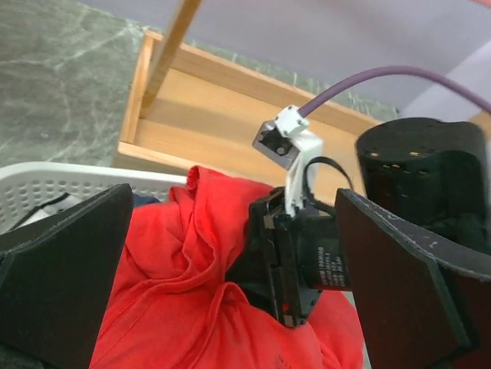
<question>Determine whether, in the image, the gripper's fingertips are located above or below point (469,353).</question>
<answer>above</answer>
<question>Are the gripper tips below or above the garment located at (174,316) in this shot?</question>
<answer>above</answer>
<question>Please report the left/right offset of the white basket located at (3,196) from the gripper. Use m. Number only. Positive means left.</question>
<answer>+0.218</answer>
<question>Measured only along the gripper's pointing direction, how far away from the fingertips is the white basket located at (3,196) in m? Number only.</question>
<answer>0.090</answer>
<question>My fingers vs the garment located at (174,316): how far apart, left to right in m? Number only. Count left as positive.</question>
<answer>+0.048</answer>
